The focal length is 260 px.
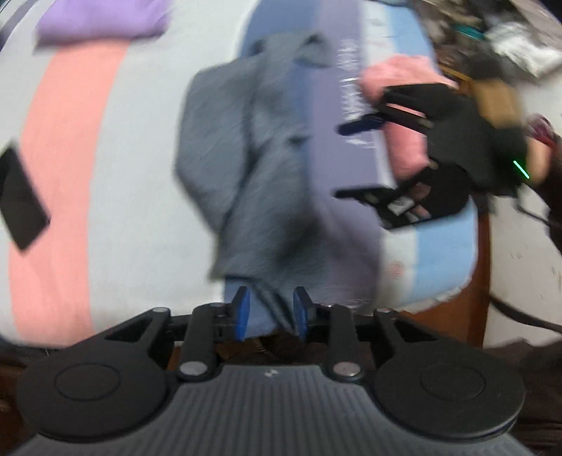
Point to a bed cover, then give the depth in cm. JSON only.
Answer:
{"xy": [141, 175], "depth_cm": 36.1}

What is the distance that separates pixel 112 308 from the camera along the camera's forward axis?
32.1 cm

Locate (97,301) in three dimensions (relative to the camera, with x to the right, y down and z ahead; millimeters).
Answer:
(-257, 107, 316)

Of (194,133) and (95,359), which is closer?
(95,359)

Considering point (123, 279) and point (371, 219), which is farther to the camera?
point (371, 219)

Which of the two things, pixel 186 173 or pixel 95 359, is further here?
pixel 186 173

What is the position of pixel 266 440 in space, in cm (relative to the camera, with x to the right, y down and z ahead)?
(-0.1, 4.0, 3.8)

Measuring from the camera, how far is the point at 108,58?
13.24 inches

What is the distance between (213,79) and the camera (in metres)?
0.372

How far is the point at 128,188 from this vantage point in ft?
1.156

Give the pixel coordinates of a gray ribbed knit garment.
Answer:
[246, 168]

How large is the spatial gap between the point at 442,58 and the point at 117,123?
2522 millimetres

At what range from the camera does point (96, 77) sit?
330 mm

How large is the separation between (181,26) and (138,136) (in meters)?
0.274

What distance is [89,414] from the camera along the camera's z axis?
0.114 ft

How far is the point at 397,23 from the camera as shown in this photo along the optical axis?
0.687m

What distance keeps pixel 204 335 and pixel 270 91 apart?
385 mm

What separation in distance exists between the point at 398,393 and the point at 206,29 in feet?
2.002

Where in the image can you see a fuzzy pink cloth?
[406, 147]

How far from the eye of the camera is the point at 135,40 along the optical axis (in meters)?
0.355
